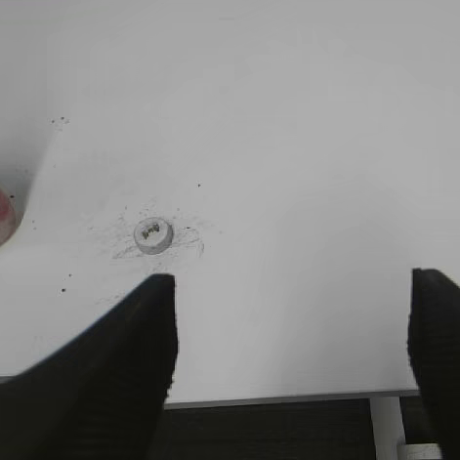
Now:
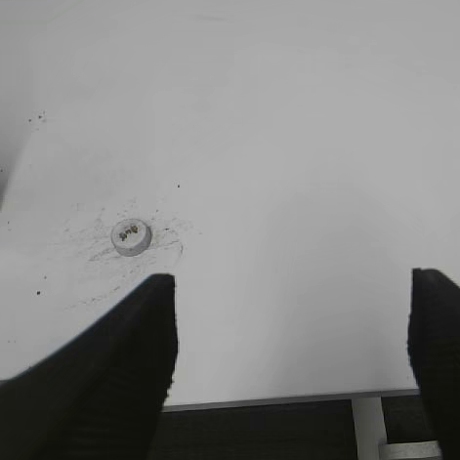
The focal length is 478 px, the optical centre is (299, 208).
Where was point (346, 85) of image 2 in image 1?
[364, 83]
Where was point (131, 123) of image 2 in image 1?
[152, 123]
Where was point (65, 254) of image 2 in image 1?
[89, 252]
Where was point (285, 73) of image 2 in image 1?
[303, 72]
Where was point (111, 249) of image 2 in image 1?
[134, 247]
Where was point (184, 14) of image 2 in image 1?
[202, 14]
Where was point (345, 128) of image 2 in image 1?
[364, 126]
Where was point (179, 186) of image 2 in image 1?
[199, 185]
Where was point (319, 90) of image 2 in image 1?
[338, 88]
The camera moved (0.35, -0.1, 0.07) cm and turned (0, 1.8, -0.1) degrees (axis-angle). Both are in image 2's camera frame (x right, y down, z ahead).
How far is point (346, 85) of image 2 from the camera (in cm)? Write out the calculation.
In image 1: (364, 83)
Lens distortion: small
With the camera's turn undone = (364, 83) rotated by (0, -1.8, 0.1) degrees = (349, 84)
Disparity in x = 349 − 346 = 3 px, too small to triangulate
Depth ≈ 49.2 cm
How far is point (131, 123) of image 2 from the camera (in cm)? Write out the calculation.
In image 1: (152, 123)
Lens distortion: small
With the camera's turn undone = (152, 123) rotated by (0, -1.8, 0.1) degrees = (136, 122)
Disparity in x = 136 − 131 = 5 px, too small to triangulate
Depth ≈ 46.3 cm
